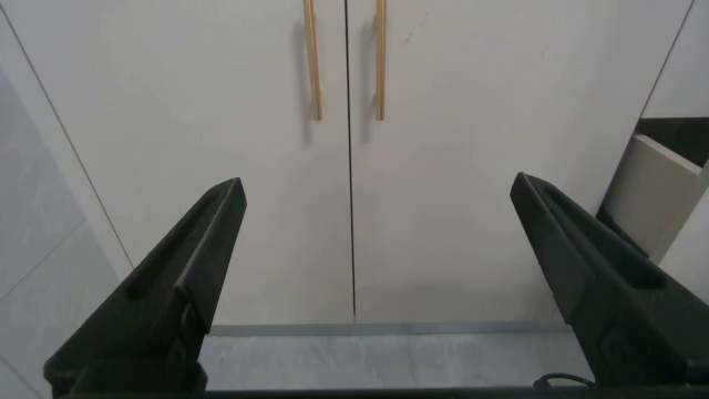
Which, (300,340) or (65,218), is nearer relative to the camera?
(65,218)

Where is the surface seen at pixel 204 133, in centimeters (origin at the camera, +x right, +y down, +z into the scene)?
(-21.6, -9.9, 50.1)

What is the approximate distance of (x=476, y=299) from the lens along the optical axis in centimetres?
71.1

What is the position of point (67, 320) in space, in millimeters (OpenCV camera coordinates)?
(-450, 182, 540)

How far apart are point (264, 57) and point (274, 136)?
4.26 inches

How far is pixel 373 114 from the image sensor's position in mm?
490

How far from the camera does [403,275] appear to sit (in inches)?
26.28

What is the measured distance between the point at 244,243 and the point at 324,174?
198 mm

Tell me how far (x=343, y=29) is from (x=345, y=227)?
30.5 cm

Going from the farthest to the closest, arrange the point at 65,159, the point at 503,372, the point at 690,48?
the point at 503,372 → the point at 65,159 → the point at 690,48

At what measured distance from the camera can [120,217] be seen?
0.582 metres

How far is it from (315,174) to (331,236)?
0.124m

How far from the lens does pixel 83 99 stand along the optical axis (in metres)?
0.470

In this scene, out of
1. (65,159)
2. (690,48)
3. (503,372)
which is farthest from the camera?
(503,372)

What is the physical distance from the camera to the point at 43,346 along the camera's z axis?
49.9 cm

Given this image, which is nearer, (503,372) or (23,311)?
(23,311)

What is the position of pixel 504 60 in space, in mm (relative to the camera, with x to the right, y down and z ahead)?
(187, -182, 452)

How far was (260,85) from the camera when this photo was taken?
0.464 metres

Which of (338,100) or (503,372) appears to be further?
(503,372)

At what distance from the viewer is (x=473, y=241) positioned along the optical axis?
622 millimetres

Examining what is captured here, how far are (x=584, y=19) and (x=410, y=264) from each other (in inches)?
17.31

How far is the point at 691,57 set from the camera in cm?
45.5

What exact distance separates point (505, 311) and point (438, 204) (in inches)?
12.67
